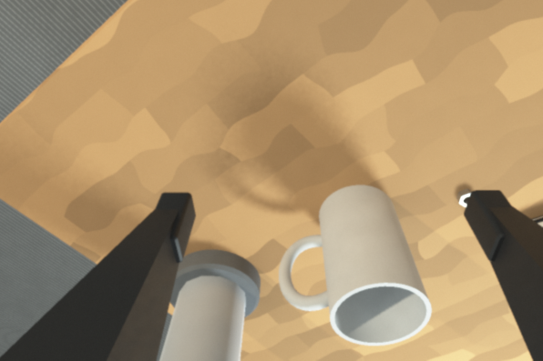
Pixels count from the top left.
the mug distance from fingertips ... 164mm
the nut distance from fingertips ... 255mm
